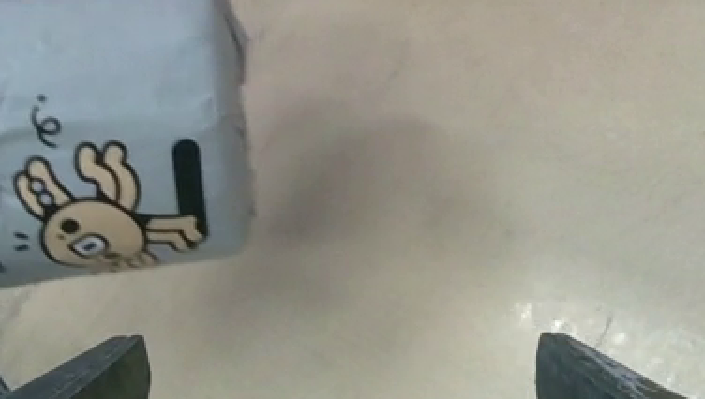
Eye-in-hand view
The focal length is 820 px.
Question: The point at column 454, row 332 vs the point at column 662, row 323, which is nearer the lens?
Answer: point at column 662, row 323

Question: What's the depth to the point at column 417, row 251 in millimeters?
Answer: 353

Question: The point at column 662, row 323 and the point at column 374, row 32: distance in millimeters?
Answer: 211

